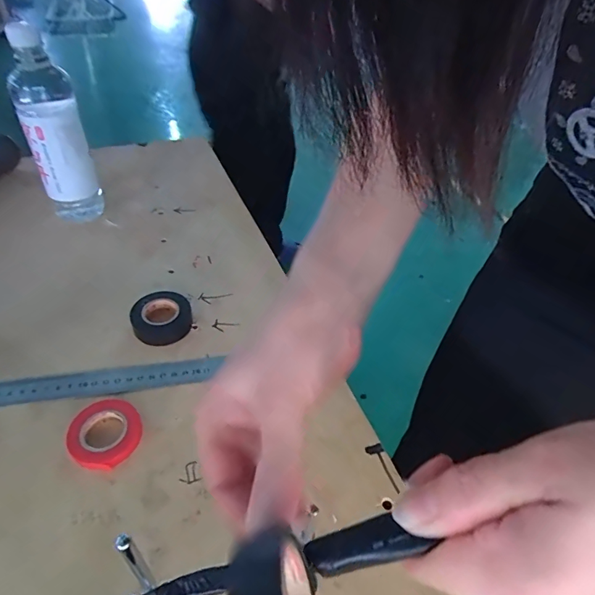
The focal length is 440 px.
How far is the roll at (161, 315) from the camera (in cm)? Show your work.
Endpoints: (129, 318), (192, 318)
Real span: about 6.5 cm
Span in the image = 192 - 129 = 63 px
Depth = focal length * real span / span in the image = 440 * 6.5 / 63 = 45.4 cm
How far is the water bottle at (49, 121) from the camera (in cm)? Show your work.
Endpoints: (18, 21), (81, 221)
Real span: about 25.7 cm
Span in the image = sqrt((81 - 18)^2 + (221 - 21)^2) = 210 px
Depth = focal length * real span / span in the image = 440 * 25.7 / 210 = 53.8 cm
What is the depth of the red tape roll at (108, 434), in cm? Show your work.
Endpoints: (66, 434), (142, 434)
Real span: about 6.3 cm
Span in the image = 142 - 66 = 76 px
Depth = focal length * real span / span in the image = 440 * 6.3 / 76 = 36.5 cm
